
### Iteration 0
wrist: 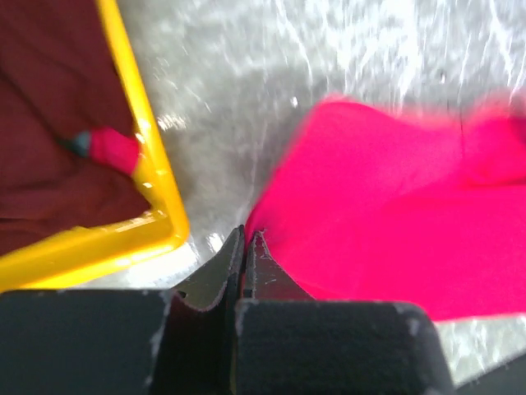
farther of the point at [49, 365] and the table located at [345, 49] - the table located at [345, 49]
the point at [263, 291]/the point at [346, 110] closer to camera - the point at [263, 291]

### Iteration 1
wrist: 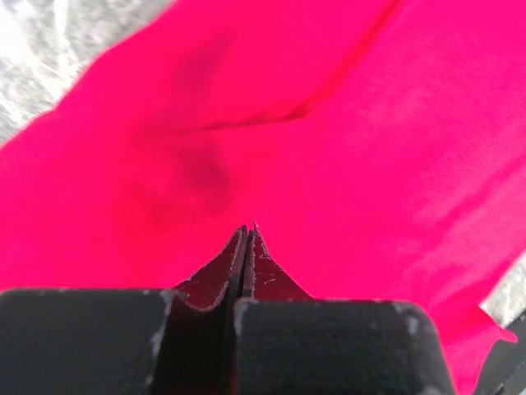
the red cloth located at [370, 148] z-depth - 0.214 m
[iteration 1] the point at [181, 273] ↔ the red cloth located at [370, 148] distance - 0.146 m
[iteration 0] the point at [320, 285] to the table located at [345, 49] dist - 0.236 m

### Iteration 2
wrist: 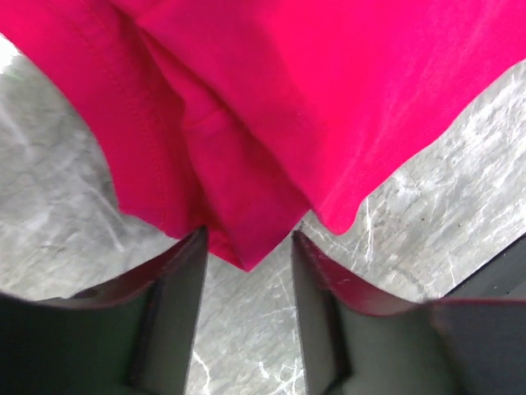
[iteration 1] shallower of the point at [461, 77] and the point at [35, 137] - the point at [35, 137]
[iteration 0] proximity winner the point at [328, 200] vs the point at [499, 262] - the point at [328, 200]

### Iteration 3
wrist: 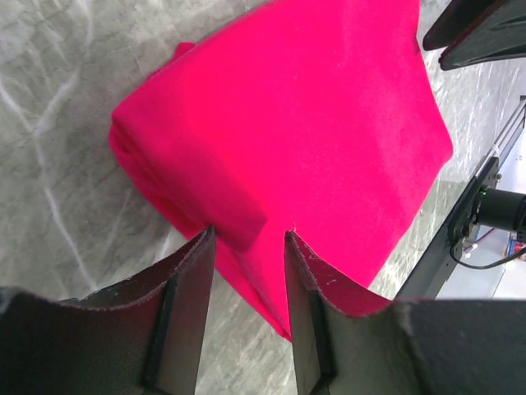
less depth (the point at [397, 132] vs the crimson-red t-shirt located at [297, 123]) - the crimson-red t-shirt located at [297, 123]

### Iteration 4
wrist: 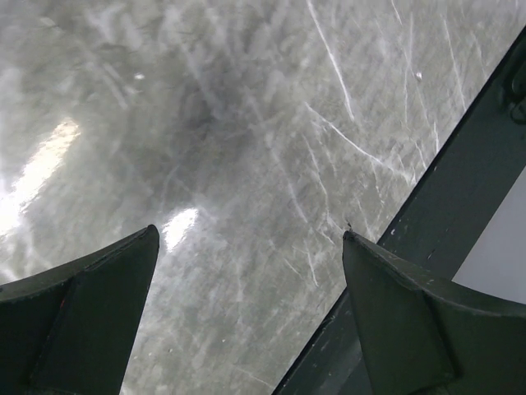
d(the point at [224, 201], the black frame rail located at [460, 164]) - 0.258 m
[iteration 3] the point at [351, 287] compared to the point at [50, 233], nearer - the point at [351, 287]
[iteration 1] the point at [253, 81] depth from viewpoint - 0.174 m
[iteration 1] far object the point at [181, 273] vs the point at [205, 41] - the point at [181, 273]
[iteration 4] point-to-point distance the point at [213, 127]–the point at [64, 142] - 0.098 m
